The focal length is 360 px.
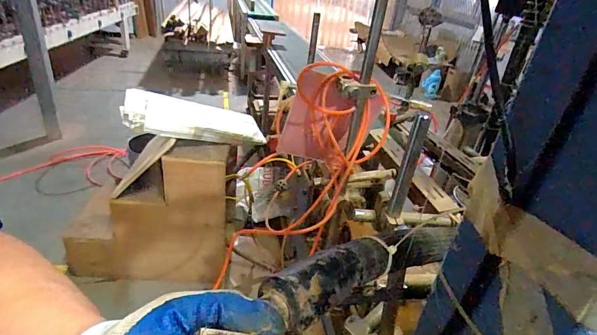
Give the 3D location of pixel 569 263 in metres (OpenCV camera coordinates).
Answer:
(0.153, 0.054, 0.201)

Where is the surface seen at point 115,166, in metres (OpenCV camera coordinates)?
(-1.342, -0.010, 2.609)

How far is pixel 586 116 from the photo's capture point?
0.20 meters

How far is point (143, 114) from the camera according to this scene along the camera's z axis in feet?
4.35

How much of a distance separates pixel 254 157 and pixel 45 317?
1386 mm

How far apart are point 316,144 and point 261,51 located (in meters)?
1.84

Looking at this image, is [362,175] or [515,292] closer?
[515,292]

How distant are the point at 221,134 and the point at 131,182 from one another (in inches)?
18.00

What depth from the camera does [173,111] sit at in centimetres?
143.3

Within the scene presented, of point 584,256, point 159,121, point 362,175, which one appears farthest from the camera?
point 159,121

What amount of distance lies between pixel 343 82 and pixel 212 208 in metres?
0.97

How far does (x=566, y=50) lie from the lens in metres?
0.20

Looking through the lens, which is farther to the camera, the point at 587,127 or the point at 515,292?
the point at 515,292

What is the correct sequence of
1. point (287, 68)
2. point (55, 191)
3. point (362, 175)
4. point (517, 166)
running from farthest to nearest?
point (287, 68)
point (55, 191)
point (362, 175)
point (517, 166)

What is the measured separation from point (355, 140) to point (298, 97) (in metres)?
0.17

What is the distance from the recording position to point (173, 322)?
0.669ft

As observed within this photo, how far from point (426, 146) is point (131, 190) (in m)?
1.23

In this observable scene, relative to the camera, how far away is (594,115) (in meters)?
0.19

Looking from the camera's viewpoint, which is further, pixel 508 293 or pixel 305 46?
pixel 305 46

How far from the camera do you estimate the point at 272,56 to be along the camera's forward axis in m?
2.63

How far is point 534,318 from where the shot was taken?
0.23m

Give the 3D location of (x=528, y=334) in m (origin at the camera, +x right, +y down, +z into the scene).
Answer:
(0.148, 0.107, 0.228)

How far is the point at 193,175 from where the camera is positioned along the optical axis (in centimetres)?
145.6
